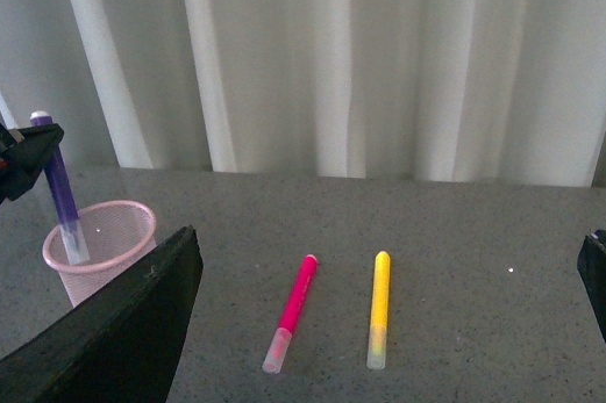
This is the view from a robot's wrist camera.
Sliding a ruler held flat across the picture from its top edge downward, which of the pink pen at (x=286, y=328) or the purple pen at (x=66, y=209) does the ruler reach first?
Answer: the purple pen
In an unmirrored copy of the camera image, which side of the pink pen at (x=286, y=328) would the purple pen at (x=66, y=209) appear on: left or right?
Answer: left
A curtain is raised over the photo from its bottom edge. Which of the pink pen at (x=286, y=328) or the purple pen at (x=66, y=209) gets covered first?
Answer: the pink pen
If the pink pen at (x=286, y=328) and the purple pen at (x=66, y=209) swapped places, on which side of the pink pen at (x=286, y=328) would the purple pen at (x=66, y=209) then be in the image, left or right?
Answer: right
